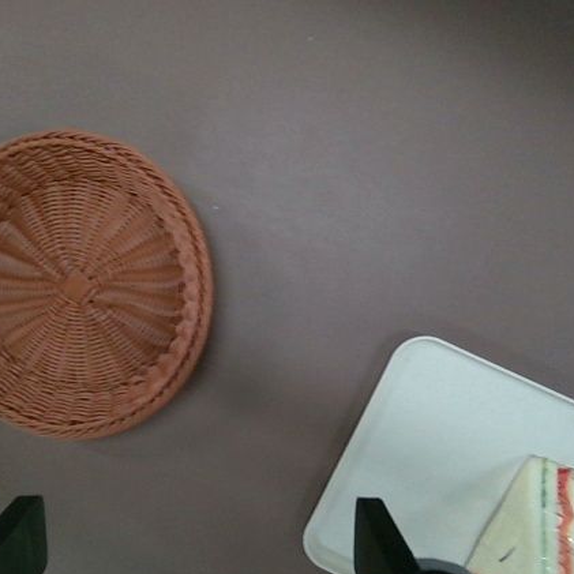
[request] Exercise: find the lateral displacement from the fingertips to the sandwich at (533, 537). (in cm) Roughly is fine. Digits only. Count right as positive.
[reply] +28
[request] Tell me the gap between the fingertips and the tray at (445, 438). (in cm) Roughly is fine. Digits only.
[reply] 43
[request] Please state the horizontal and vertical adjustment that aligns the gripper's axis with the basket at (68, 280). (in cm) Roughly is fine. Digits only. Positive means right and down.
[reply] -17, -4
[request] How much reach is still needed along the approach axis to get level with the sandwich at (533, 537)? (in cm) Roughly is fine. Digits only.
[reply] 29
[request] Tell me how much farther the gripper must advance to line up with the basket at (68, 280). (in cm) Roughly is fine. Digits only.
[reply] 40
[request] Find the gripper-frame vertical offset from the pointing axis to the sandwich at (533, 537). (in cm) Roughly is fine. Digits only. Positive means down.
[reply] +19
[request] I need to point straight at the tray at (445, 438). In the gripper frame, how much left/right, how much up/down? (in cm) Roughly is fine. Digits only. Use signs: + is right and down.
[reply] +22, +11
